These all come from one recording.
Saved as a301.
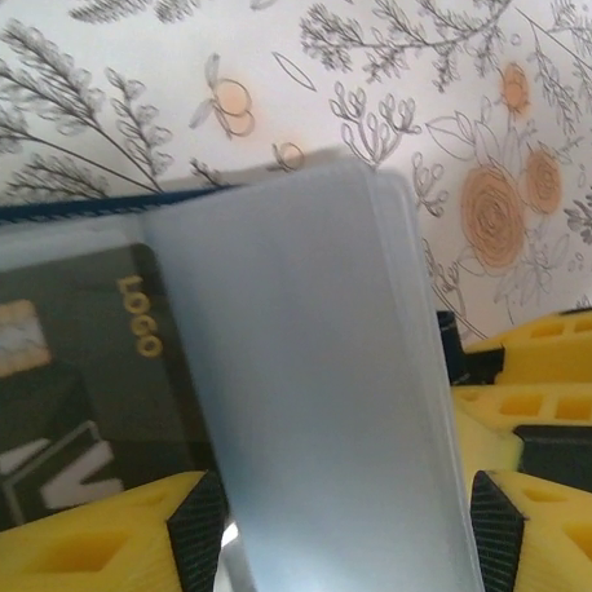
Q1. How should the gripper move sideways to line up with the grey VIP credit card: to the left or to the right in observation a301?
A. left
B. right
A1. A

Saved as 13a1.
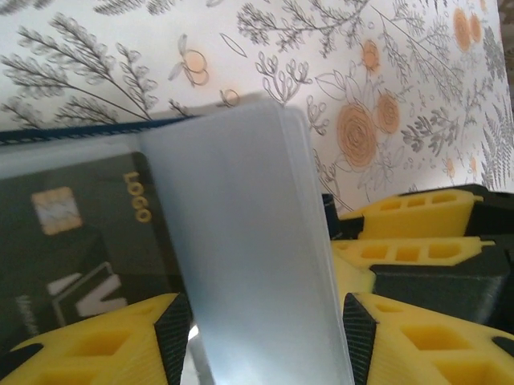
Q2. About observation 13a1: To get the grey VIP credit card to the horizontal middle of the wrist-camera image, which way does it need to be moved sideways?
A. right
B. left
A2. A

